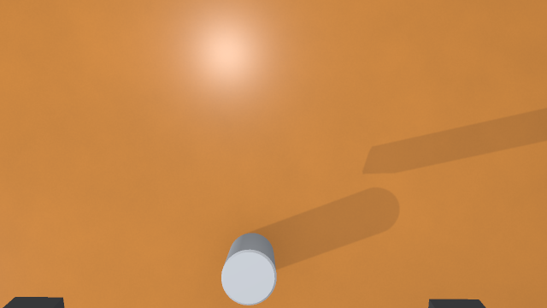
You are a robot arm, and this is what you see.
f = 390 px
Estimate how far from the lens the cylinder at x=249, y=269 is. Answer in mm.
154 mm
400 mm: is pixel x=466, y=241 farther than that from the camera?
nope
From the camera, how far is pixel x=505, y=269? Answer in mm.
197 mm
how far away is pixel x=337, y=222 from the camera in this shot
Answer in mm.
195 mm
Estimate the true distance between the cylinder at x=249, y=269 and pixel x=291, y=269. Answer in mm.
45 mm
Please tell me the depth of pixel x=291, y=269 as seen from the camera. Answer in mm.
193 mm
